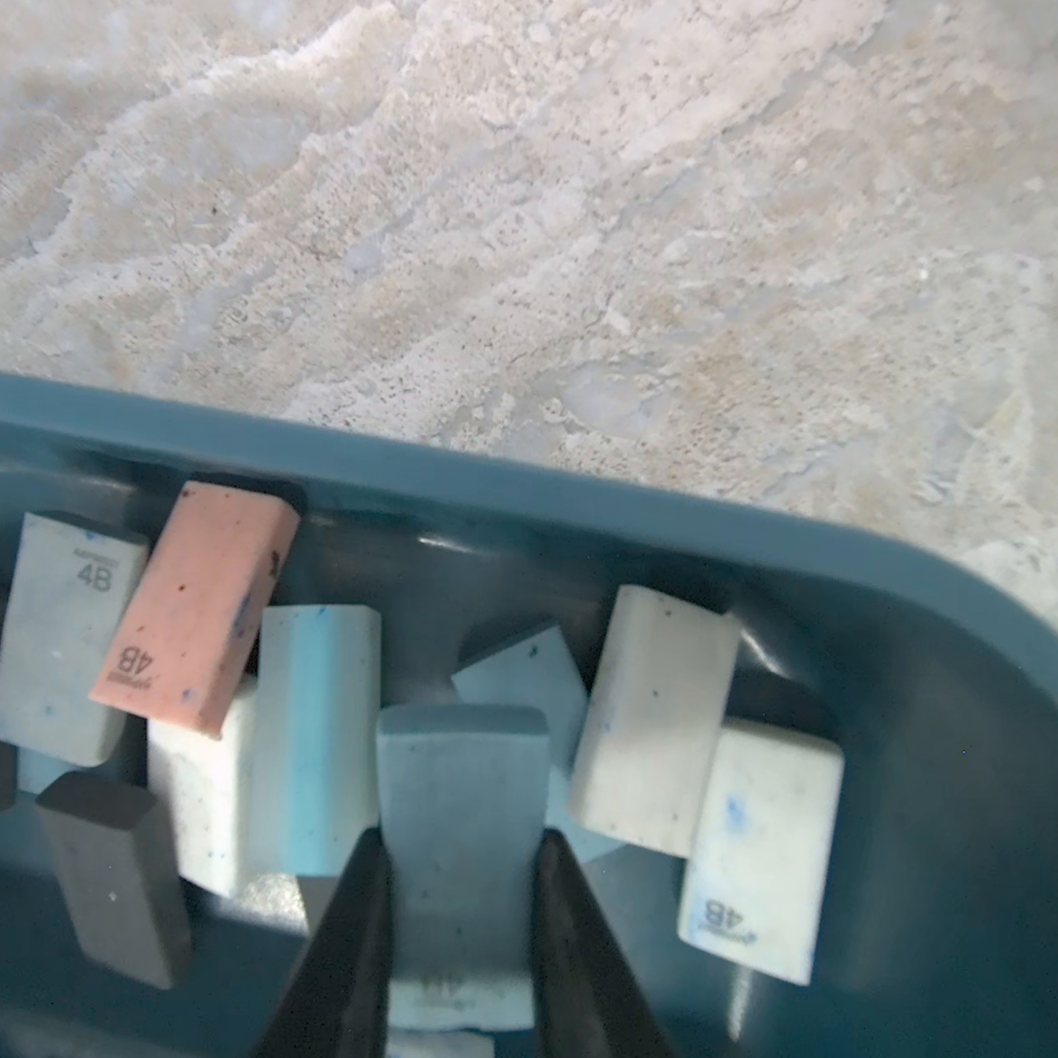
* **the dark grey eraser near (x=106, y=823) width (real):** 2.5 cm.
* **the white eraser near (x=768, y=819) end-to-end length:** 4.6 cm.
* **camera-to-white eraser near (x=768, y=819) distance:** 12.0 cm.
